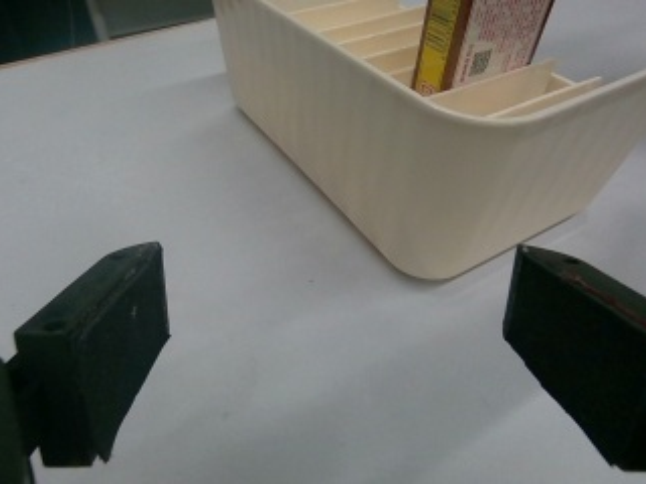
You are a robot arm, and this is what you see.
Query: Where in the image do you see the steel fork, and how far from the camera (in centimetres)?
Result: There isn't a steel fork in this view.
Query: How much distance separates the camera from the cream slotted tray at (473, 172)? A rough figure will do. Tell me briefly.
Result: Approximately 25 cm.
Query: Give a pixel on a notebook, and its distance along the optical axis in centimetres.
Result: I can't find the notebook in this picture.
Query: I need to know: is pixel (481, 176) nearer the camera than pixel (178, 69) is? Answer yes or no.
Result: Yes
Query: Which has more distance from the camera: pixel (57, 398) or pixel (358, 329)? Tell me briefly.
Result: pixel (358, 329)
